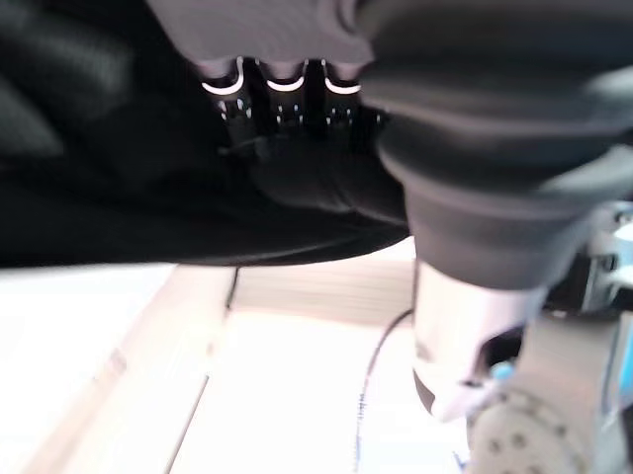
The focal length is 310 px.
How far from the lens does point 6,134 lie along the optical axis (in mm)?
153

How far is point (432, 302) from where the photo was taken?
0.126 metres

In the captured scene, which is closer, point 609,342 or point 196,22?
point 196,22

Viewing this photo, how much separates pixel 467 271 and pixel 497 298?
0.018 metres

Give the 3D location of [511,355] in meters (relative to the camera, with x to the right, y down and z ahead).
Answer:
(0.090, 0.049, 0.149)

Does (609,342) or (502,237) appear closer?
(502,237)

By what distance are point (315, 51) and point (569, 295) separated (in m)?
0.176

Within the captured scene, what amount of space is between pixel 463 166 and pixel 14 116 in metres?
0.211

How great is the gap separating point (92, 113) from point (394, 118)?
0.541 ft

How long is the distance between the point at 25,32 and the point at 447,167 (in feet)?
0.666

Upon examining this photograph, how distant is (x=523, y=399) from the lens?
18.8 centimetres

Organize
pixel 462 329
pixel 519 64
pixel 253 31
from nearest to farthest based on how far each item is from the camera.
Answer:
pixel 519 64, pixel 253 31, pixel 462 329

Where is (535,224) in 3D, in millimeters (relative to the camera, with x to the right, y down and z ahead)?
(55, -8, 81)

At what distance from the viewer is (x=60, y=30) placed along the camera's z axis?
147mm

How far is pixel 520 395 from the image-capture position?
7.43 inches

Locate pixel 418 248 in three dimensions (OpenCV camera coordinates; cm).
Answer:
(3.1, -0.2, 10.2)

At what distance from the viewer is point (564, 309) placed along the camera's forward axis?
0.553ft

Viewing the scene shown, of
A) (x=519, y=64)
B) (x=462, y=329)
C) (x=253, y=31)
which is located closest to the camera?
(x=519, y=64)

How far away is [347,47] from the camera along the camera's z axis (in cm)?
6.4

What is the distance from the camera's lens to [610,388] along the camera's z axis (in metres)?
0.166

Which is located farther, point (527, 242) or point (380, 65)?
point (527, 242)

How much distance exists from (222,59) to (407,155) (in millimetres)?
58

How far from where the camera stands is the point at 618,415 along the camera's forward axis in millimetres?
188
